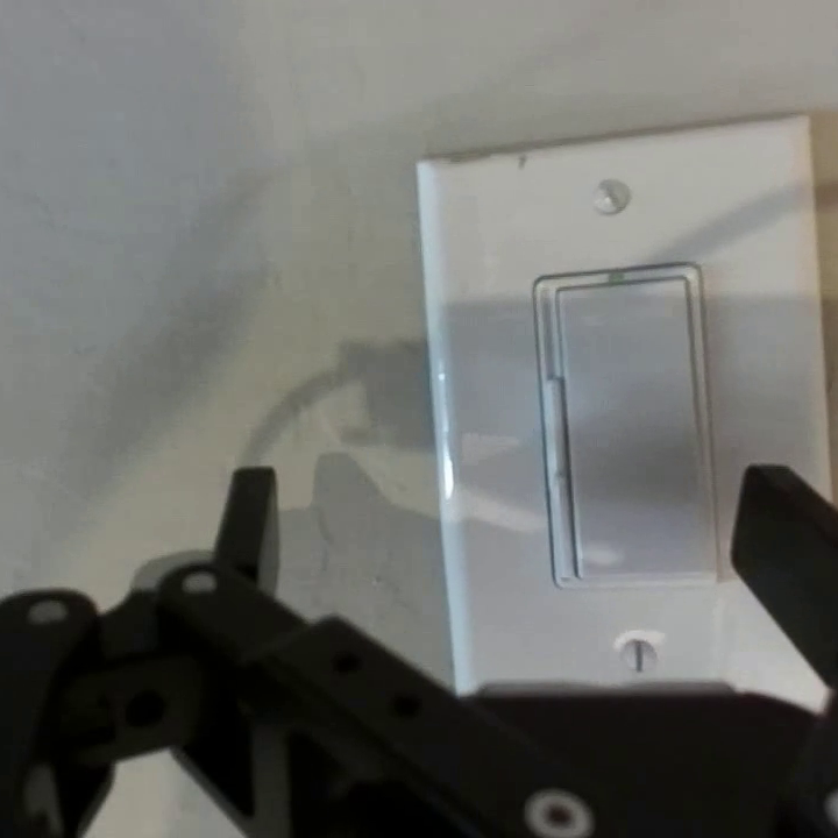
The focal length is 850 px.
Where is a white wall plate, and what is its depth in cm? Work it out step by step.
Location: (624, 248)
Opposite edges: (437, 434), (825, 408)
Apparent span = √((825 − 437)² + (434 − 408)²) = 389 px
True span ≈ 7.9 cm
Depth = focal length × true span / apparent span = 850 × 7.9 / 389 = 17.3 cm
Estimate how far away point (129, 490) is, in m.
0.209
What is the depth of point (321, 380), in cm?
19.9
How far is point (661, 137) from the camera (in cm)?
17.8
